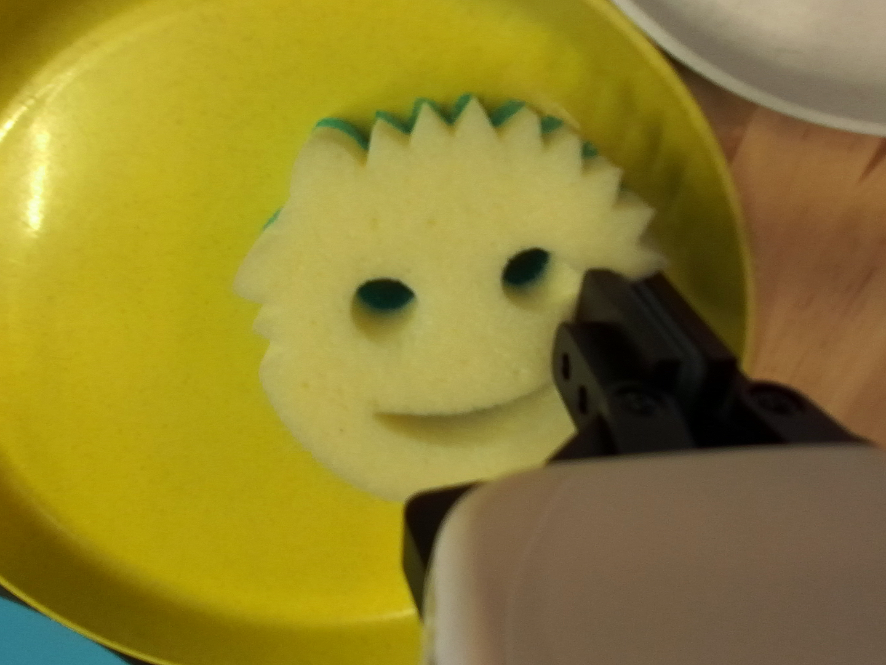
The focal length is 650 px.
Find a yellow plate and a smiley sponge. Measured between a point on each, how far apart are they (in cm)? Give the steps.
Yellow plate: at (81, 382), depth ≈ 21.0 cm
Smiley sponge: at (443, 234), depth ≈ 14.7 cm
Difference in the image plane ≈ 11.5 cm
Depth difference = 21.0 − 14.7 = 6.3 cm
Distance = √(difference in the image plane² + depth difference²) = √(11.5² + 6.3²) = 13.1 cm
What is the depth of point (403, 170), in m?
0.142
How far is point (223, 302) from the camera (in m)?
0.195
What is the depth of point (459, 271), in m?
0.150
